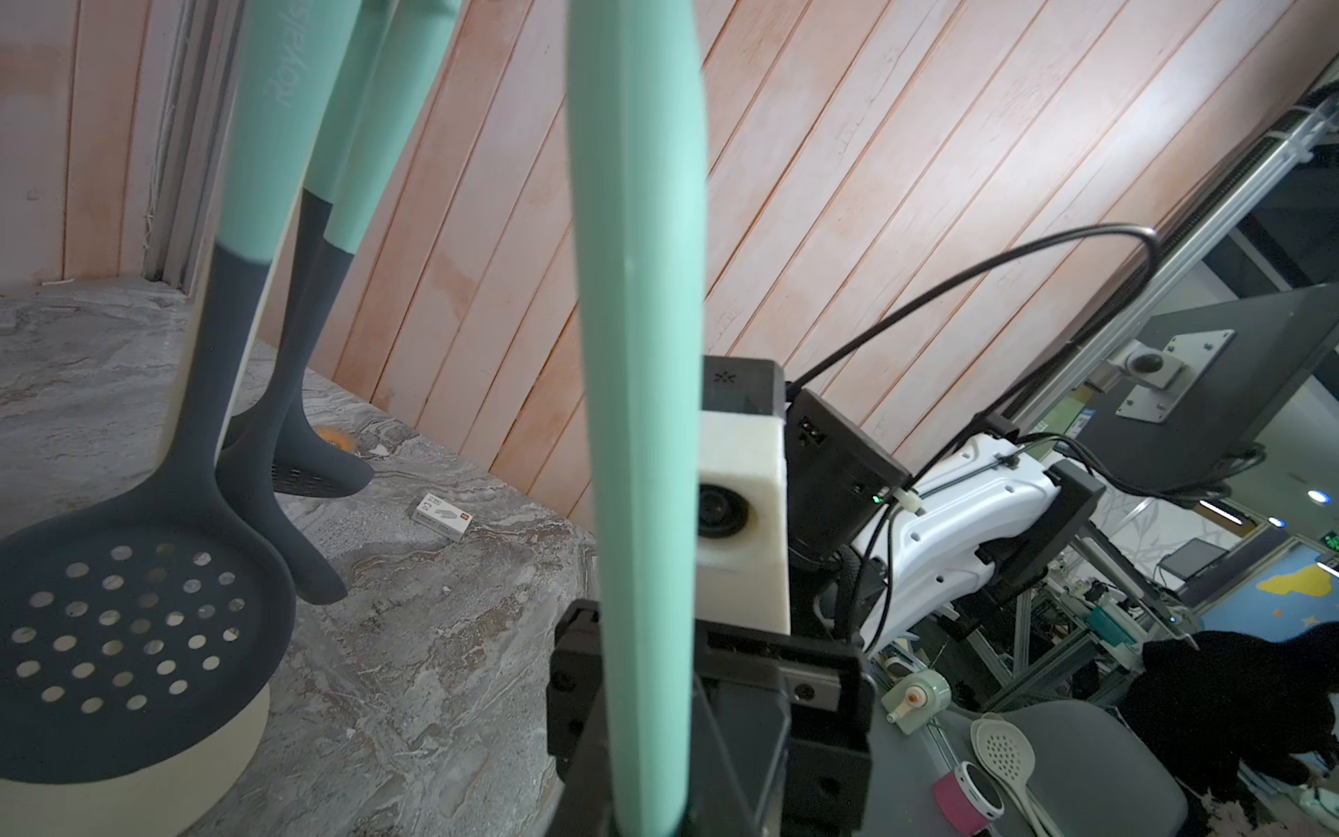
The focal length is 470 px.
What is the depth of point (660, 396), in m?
0.047
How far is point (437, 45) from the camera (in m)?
0.166
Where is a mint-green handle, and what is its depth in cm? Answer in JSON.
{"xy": [383, 123], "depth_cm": 16.4}
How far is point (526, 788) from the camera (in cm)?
36.4
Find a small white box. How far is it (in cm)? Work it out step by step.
Position in the image: (439, 515)
Endpoints: (418, 504), (466, 529)
Size in pixels = √((466 - 418)² + (529 - 504)²) = 54 px
Real size ≈ 5.5 cm
Distance from the camera = focal length × real size / size in pixels = 470 × 5.5 / 54 = 47.9 cm
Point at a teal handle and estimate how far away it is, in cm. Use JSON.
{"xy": [295, 39], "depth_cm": 12.3}
